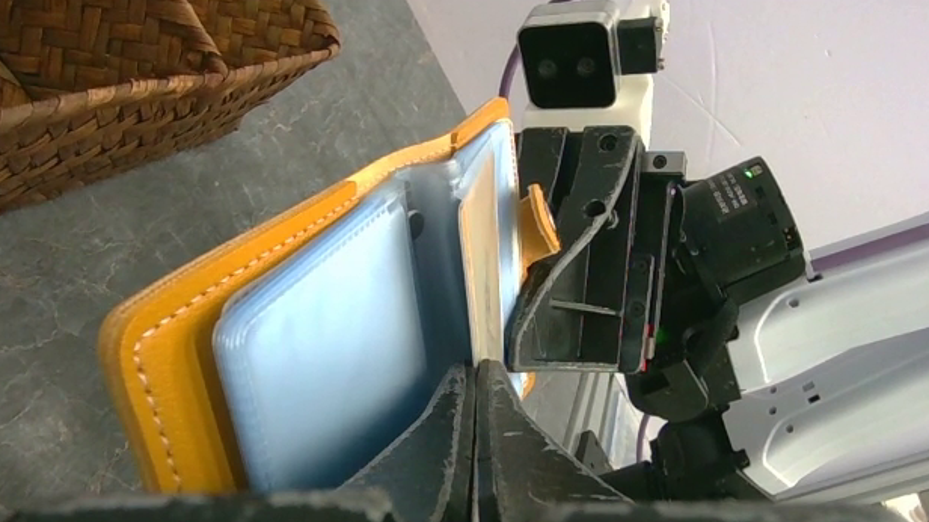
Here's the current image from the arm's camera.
1. Is the woven tray at column 77, row 23 at a distance of less than 8 cm from the tips of the gripper fingers? Return a boolean.
False
2. Tell me how much farther the gripper must advance to line up with the beige credit card at column 477, row 208. Answer in cm.
2.7 cm.
3. Is the gripper pointing at the beige credit card at column 477, row 208 tightly enough, meaning within 1 cm? Return a boolean.
False
